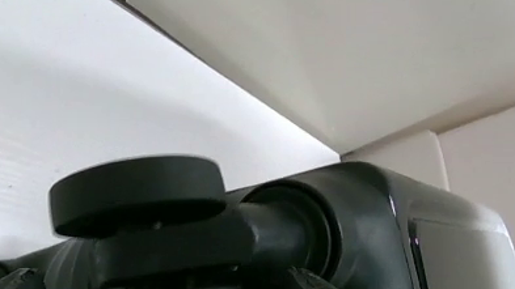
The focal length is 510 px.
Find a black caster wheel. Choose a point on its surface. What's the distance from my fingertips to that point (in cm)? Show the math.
Where the fingertips would meet: at (161, 277), depth ≈ 14.9 cm
Black caster wheel: at (139, 196), depth ≈ 14.0 cm
Forward = object depth - fingertip depth = 14.0 - 14.9 = -0.9 cm
Right of the fingertips ≈ -0.6 cm
Down from the fingertips ≈ -2.3 cm
Total distance = sqrt(forward^2 + right^2 + down^2) = sqrt((-0.9)^2 + (-0.6)^2 + (-2.3)^2) = 2.5 cm
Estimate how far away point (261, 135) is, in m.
0.630
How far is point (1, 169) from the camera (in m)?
0.330
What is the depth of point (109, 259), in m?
0.147
